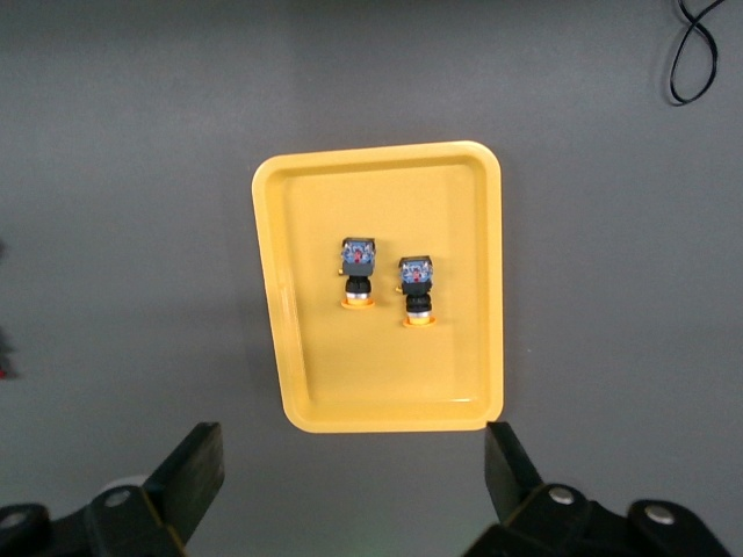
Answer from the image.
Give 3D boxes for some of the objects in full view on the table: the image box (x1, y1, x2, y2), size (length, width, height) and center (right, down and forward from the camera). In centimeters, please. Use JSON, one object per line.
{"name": "yellow tray", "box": [253, 142, 503, 433], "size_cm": [33.1, 26.2, 2.9], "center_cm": [1.3, 2.2, 52.0]}

